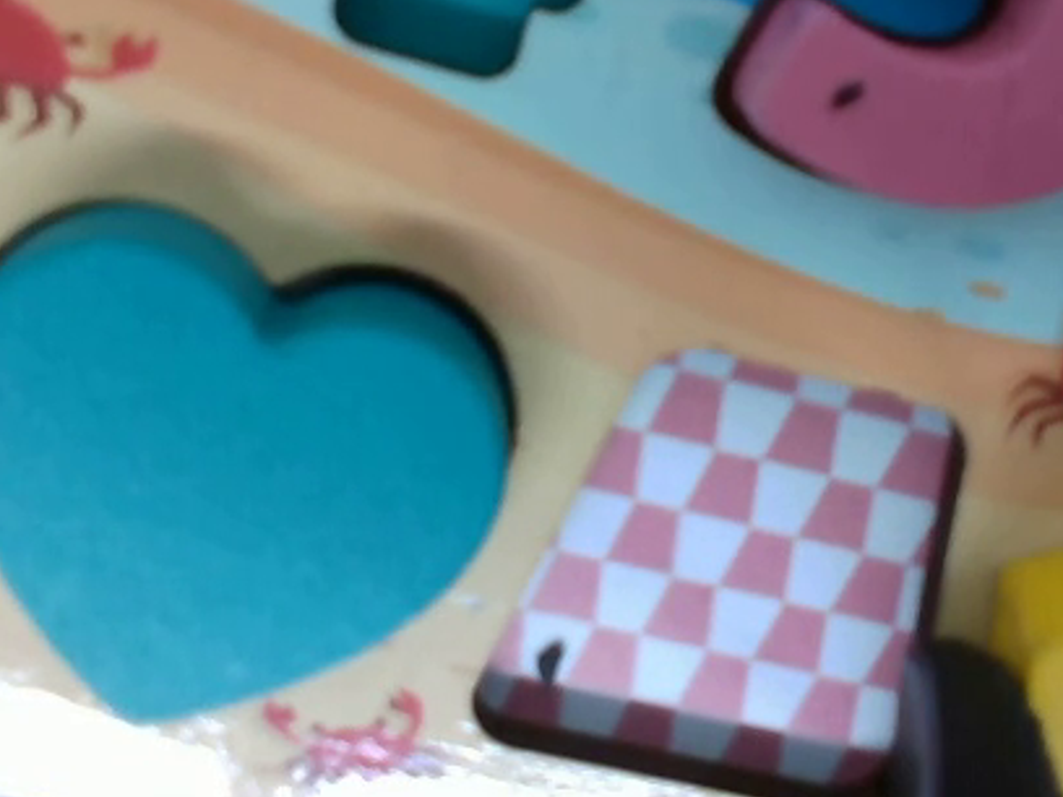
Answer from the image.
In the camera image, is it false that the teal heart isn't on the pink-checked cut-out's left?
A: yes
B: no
A
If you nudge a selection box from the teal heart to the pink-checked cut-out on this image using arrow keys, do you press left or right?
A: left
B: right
B
